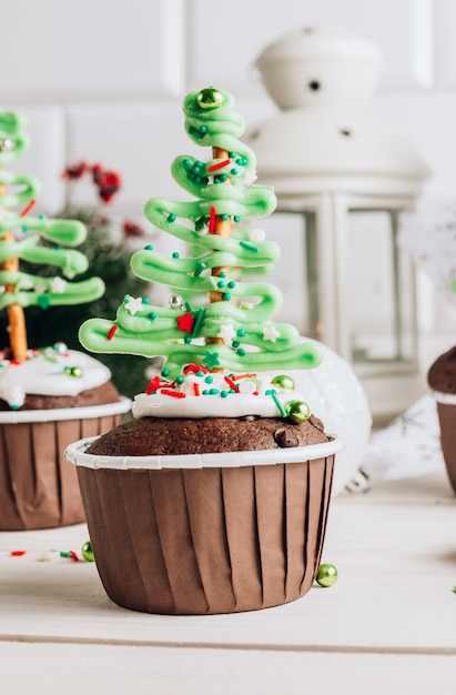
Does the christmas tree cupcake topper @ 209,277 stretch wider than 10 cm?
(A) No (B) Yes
(A)

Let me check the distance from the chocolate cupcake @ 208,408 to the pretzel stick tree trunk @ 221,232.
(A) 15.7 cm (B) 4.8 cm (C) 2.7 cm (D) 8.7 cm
(B)

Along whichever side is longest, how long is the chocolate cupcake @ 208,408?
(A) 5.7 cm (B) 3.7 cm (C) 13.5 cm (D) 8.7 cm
(C)

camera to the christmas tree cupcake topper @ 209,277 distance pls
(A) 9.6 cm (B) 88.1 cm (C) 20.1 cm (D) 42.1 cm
(D)

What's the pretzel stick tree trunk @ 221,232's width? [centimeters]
0.4 cm

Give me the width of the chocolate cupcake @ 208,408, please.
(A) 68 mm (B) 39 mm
(A)

